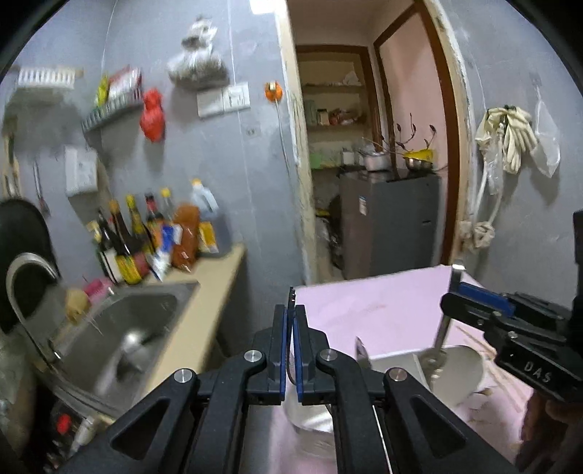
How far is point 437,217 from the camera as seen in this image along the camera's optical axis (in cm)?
114.3

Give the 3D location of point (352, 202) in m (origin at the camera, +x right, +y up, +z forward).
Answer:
(0.401, 0.320, 1.334)

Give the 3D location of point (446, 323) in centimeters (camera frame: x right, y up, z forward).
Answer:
(12.8, -5.6, 14.1)

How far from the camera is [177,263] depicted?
0.63m

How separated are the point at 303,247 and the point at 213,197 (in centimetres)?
35.3

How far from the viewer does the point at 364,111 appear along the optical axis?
5.475 feet

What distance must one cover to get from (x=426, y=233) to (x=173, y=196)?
4.384 feet

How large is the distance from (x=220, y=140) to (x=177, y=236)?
1.085 feet

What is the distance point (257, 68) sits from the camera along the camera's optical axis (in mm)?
527

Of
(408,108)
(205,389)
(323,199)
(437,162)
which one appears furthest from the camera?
(323,199)

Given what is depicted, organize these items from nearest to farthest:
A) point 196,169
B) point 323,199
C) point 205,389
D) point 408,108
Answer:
point 205,389, point 196,169, point 408,108, point 323,199

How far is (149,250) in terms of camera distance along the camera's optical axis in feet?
2.18

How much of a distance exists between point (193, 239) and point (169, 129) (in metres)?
0.40

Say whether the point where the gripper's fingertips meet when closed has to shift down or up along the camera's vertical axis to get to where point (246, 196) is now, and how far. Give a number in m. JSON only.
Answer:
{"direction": "up", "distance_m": 0.223}

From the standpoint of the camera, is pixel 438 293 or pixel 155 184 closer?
pixel 438 293

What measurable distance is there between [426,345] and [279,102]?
0.73 metres

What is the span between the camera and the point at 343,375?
0.218 ft

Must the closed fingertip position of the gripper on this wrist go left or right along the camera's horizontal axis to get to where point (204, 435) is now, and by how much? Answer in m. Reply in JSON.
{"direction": "left", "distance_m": 0.022}

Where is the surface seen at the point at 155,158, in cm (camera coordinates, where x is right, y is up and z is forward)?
(-46.7, 33.4, 63.6)

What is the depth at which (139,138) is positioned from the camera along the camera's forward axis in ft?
1.96

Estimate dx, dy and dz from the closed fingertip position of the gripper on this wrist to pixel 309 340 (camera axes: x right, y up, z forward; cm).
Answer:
(0.9, -0.2, -4.1)

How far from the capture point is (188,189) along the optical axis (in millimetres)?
689

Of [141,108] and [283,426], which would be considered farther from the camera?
[141,108]

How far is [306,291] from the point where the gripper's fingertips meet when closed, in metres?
0.37

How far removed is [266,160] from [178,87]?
0.42m

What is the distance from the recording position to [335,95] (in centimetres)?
164.3

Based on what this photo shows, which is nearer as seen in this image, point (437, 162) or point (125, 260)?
point (125, 260)
